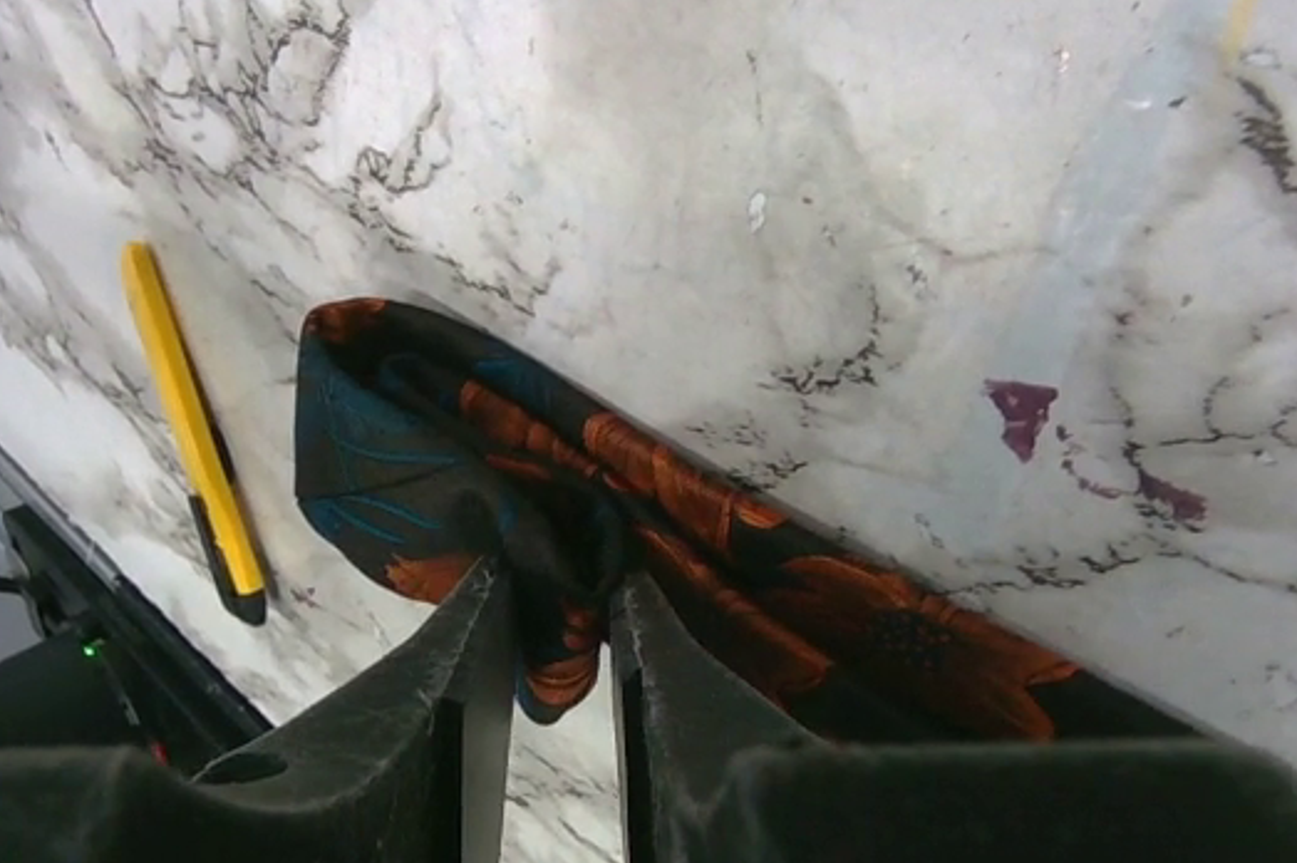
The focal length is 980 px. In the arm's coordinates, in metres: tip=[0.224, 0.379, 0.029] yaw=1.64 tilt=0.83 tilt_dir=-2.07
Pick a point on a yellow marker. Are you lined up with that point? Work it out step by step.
Yellow marker: pixel (214, 504)
Where the gripper would land if lowered vertically: (630, 545)
Error right in the picture ≈ -0.134 m
Error up in the picture ≈ -0.037 m, ignoring height (the point only appears above the landing spot because of the viewpoint)
Picture right, in the arm's axes = (cos(yaw), sin(yaw)) = (cos(1.64), sin(1.64)) = (-0.069, 0.998)
Picture up, in the arm's axes = (-sin(yaw), cos(yaw)) = (-0.998, -0.069)
Move = error right * picture right + error up * picture up = -0.134 * (-0.069, 0.998) + (-0.037) * (-0.998, -0.069) = (0.046, -0.131) m
New position = tip + move = (0.224, 0.379) + (0.046, -0.131) = (0.270, 0.248) m
Distance to move = sqrt(0.046^2 + (-0.131)^2) = 0.139 m
Lined up (within 0.02 m)? 0.139 >= 0.02, so no
